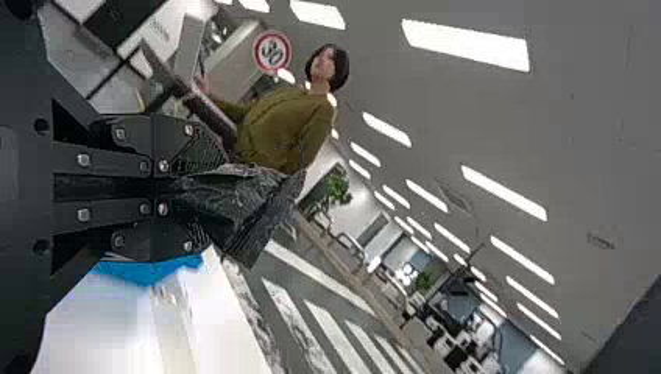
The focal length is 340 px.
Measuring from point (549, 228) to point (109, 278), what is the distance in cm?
489.2

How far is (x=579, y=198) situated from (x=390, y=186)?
4.346m

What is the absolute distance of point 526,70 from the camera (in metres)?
2.433

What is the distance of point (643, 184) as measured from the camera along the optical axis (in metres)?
2.524

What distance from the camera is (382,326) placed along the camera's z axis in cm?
627.6

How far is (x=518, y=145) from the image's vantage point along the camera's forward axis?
3.412 metres

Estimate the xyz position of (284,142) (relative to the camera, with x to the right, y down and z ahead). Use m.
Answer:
(-0.241, -0.201, 1.593)

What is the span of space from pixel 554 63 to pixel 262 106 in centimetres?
203.9

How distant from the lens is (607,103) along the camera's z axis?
223.4 centimetres

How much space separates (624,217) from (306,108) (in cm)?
311.4

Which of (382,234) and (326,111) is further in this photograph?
(382,234)

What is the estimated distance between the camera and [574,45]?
210.4 cm

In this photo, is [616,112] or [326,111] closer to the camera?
[326,111]

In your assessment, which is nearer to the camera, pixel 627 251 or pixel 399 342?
pixel 627 251

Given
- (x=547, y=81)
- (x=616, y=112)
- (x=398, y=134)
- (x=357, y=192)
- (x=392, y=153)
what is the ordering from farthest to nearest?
(x=357, y=192) > (x=392, y=153) > (x=398, y=134) > (x=547, y=81) > (x=616, y=112)

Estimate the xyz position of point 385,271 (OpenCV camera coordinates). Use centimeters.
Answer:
(117.3, 203.2, 794.2)

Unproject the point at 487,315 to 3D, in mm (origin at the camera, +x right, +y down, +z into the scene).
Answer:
(3923, 3379, 8726)

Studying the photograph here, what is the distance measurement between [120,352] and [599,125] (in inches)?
118.99

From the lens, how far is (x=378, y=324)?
6023mm

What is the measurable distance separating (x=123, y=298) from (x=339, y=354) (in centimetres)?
317.0

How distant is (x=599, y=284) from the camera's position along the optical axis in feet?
14.378

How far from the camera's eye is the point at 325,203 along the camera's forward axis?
7672mm

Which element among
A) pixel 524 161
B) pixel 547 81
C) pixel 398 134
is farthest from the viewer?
pixel 398 134
